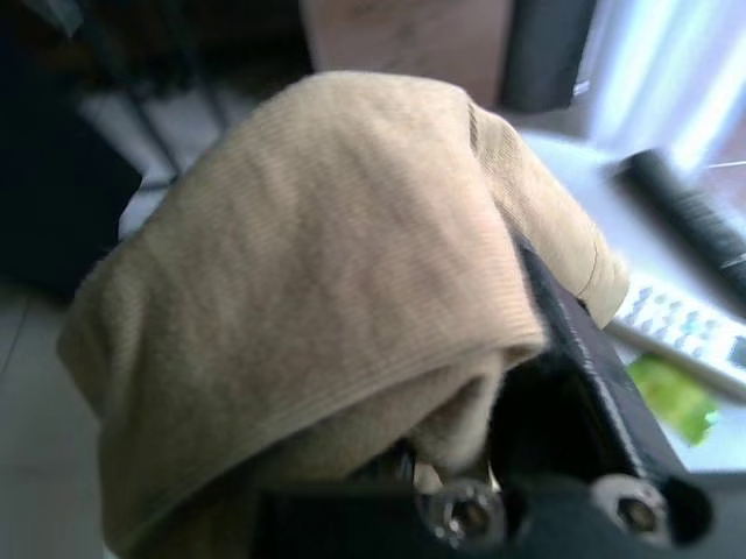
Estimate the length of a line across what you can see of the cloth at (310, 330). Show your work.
Physical span ≈ 10.4 cm
Edge pixels: (101, 510), (526, 147)
Apparent span = √((526 - 101)² + (510 - 147)²) = 559 px
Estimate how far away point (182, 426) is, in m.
0.066
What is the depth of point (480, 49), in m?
0.902
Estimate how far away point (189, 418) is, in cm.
6.6
